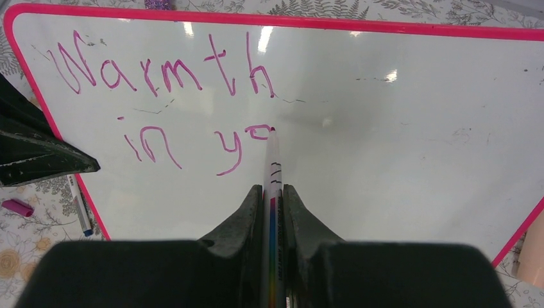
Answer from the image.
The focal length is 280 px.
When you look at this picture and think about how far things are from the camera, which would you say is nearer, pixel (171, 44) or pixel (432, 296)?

pixel (432, 296)

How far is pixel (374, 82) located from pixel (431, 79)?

approximately 3.5 centimetres

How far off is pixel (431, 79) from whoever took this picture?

approximately 17.8 centimetres

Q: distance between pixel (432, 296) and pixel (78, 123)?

approximately 28.6 centimetres

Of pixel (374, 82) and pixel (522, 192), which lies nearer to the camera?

pixel (374, 82)

